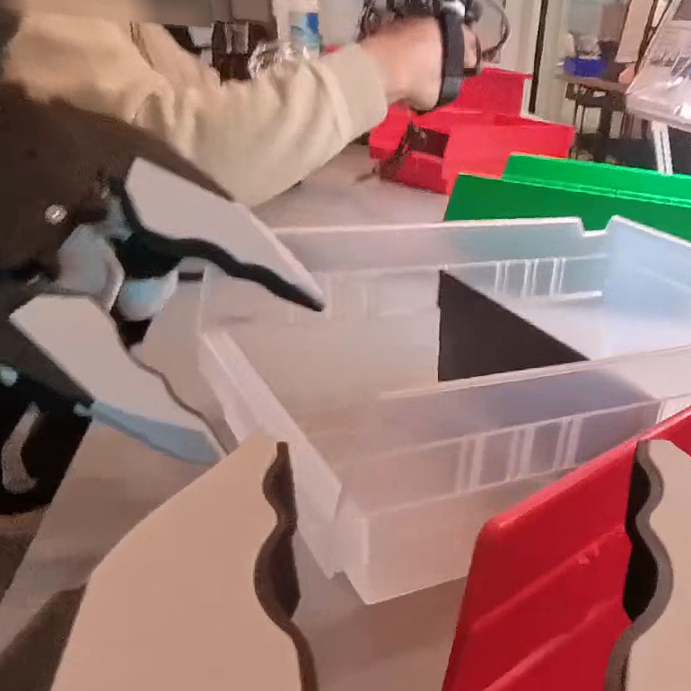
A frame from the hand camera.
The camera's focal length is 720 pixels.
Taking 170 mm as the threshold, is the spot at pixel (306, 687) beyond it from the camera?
no
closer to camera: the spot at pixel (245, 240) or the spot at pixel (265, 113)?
spot at pixel (245, 240)
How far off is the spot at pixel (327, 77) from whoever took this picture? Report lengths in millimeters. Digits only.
743
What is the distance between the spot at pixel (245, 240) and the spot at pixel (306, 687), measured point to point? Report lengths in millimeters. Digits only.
267
